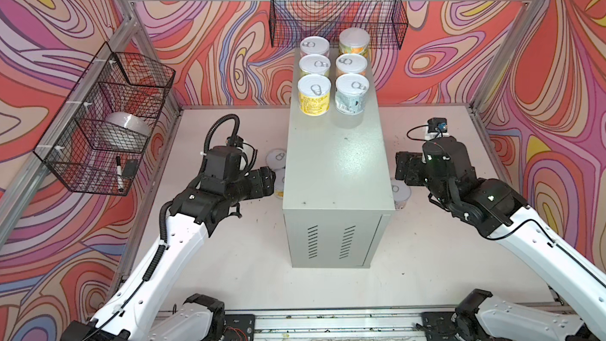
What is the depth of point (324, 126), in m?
0.715
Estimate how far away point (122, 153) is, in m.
0.785
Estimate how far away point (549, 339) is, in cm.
50.0
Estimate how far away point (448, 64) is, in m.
1.157
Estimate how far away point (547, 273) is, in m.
0.446
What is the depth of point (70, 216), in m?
0.728
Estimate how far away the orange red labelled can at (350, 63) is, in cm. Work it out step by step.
Endpoints: (335, 63), (366, 63)
Physical size ≈ 7.6 cm
Size in the image = 366 - 335 = 31 px
Focal length ≈ 310 px
Distance = focal length * physical size / size in the image = 310 * 7.6 / 31 = 76.0 cm
